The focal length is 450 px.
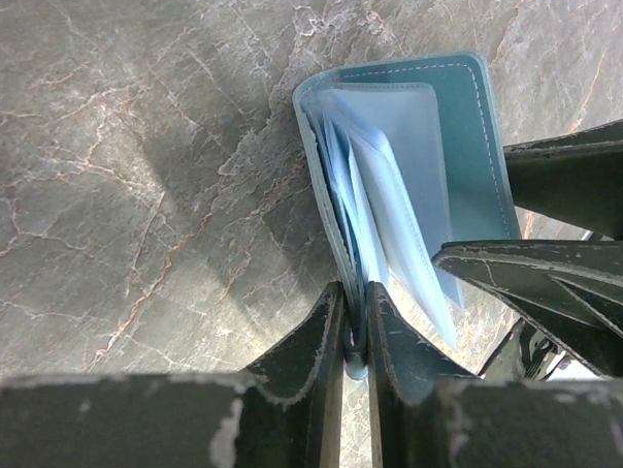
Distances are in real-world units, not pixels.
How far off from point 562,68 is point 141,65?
0.939 ft

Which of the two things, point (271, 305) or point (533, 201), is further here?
point (271, 305)

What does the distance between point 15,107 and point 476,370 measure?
0.318 meters

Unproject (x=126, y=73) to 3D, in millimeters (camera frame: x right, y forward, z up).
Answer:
(-54, 136, 47)

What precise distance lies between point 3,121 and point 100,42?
0.107ft

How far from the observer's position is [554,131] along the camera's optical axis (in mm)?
313

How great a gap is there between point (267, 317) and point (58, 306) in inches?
3.04

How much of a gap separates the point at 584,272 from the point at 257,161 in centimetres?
11.6

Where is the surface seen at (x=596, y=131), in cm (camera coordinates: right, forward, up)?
(9.3, 13.5, 3.3)

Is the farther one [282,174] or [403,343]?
[282,174]

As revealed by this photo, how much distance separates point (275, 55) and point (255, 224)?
6.3cm

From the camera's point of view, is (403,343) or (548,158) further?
(548,158)

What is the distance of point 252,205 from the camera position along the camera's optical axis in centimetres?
17.3

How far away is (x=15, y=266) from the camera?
13.3 centimetres

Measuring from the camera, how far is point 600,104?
0.357 metres

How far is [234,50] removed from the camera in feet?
0.504

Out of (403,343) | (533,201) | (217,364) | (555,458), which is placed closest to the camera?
(555,458)

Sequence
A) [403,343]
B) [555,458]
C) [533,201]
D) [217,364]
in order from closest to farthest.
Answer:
[555,458] < [403,343] < [533,201] < [217,364]

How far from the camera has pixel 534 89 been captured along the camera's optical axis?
0.923 feet

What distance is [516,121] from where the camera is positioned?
0.907 feet

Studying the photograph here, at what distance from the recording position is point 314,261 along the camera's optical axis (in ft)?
0.654

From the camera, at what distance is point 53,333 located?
143mm

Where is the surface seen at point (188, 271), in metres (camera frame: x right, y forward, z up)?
(-0.043, 0.164, -0.013)
